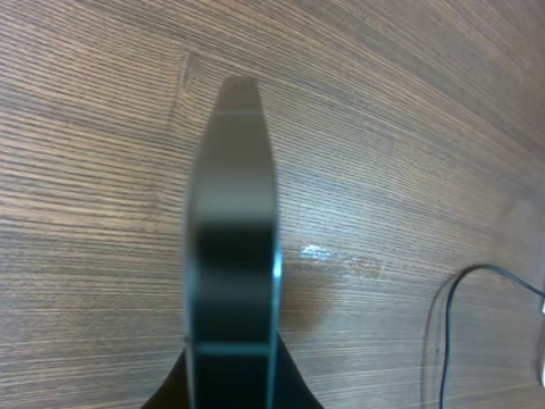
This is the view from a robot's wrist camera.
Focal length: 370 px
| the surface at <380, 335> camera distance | 30.5cm |
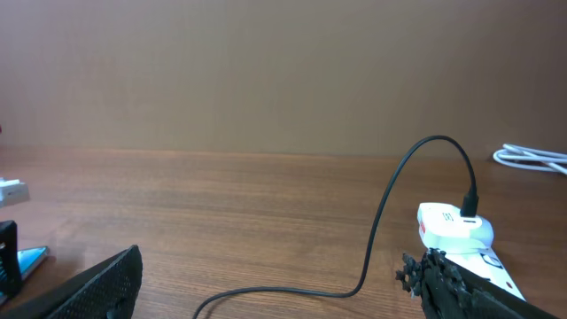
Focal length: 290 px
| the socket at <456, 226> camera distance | 30.2cm |
